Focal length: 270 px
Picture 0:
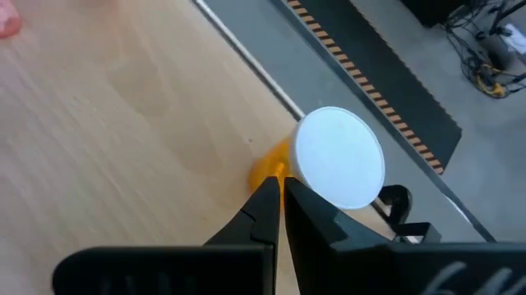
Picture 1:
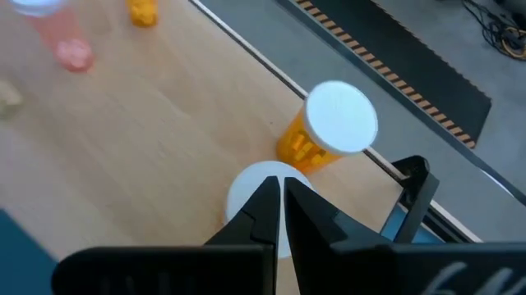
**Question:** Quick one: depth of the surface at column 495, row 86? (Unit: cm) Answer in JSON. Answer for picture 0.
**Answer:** {"answer_cm": 203.7}

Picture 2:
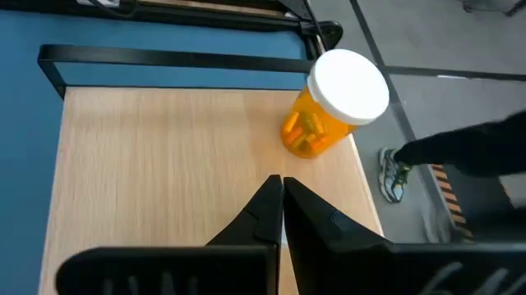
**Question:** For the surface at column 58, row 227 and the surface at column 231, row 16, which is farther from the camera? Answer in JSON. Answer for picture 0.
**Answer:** {"answer": "surface at column 231, row 16"}

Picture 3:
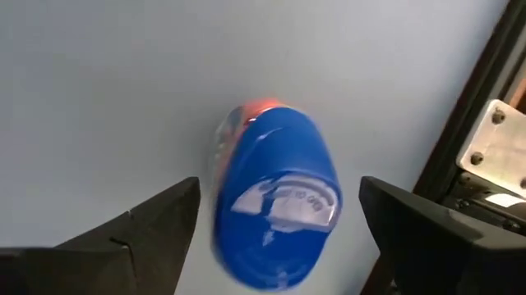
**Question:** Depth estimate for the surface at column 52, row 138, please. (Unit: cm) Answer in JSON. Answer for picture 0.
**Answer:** {"answer_cm": 13.3}

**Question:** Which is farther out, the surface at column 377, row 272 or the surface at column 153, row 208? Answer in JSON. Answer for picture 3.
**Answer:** {"answer": "surface at column 377, row 272"}

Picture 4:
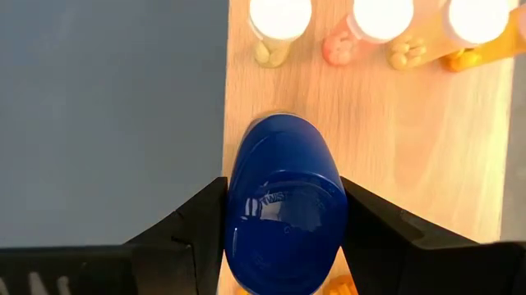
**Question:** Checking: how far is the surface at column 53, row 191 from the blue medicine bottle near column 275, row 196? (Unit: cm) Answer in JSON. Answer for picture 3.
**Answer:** {"answer_cm": 13.8}

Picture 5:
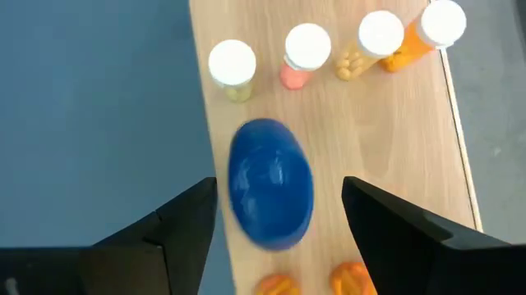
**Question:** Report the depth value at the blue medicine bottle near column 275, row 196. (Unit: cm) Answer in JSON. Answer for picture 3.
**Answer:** {"answer_cm": 8.3}

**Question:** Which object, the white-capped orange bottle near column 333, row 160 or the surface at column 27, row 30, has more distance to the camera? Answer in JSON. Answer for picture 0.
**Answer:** {"answer": "surface at column 27, row 30"}

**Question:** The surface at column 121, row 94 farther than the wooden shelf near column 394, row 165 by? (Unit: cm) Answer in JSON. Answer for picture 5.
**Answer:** {"answer_cm": 14.2}

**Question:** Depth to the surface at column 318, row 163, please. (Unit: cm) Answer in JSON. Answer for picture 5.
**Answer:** {"answer_cm": 21.1}

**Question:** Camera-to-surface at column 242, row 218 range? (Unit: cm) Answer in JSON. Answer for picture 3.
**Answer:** {"answer_cm": 8.3}

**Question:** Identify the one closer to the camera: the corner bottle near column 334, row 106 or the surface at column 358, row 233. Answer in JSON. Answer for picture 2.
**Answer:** {"answer": "surface at column 358, row 233"}

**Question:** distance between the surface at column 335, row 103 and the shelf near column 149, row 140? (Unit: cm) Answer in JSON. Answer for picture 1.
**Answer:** {"answer_cm": 12.6}

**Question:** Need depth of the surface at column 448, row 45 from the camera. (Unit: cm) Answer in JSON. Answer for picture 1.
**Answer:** {"answer_cm": 183.3}

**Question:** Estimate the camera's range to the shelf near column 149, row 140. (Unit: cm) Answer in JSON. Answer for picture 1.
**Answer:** {"answer_cm": 18.6}

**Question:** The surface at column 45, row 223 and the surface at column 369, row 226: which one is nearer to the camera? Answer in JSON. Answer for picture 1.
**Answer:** {"answer": "surface at column 45, row 223"}

